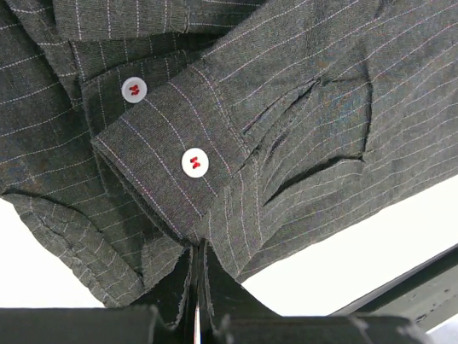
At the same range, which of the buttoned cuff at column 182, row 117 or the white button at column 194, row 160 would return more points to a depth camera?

the buttoned cuff

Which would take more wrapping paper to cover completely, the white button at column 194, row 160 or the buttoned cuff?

the buttoned cuff

